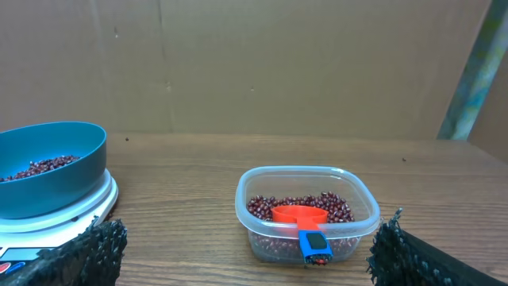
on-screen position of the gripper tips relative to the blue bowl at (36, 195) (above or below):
below
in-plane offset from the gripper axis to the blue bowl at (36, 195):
left 9.3 inches / down 3.8 inches
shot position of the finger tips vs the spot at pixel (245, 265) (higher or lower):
higher
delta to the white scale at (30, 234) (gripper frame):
left 10.1 inches / down 5.8 inches / forward 5.9 inches
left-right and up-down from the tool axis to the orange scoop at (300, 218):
right 2.0 inches / down 4.6 inches
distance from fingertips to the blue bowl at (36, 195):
11.8 inches
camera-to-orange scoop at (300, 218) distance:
10.8 inches
